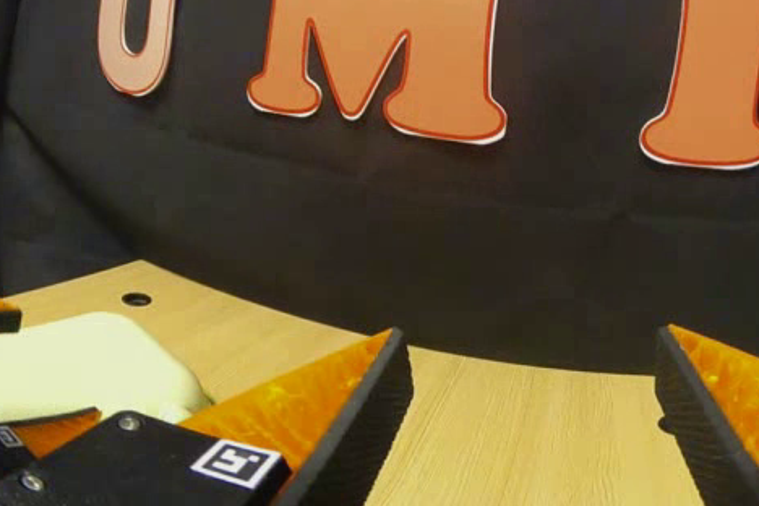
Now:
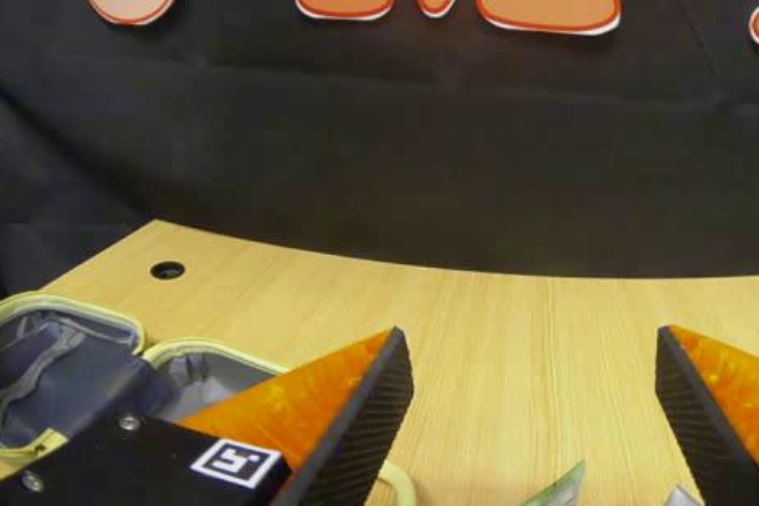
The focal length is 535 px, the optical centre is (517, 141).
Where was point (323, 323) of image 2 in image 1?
[253, 365]
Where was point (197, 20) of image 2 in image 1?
[178, 98]
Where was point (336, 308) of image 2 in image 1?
[268, 354]
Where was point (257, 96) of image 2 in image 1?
[219, 170]
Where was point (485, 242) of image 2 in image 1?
[398, 322]
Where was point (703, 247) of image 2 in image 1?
[604, 349]
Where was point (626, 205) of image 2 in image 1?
[523, 302]
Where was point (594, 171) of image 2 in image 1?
[490, 267]
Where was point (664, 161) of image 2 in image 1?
[556, 264]
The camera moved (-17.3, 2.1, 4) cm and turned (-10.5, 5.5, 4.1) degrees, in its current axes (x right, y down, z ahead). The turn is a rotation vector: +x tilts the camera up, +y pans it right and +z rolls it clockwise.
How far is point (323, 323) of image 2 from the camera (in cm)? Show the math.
Match in image 1: (253, 365)
Lens distortion: too large to triangulate
Estimated depth ≈ 55.4 cm
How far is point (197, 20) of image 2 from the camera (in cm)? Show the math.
Match in image 1: (178, 98)
Lens distortion: too large to triangulate
Estimated depth ≈ 56.0 cm
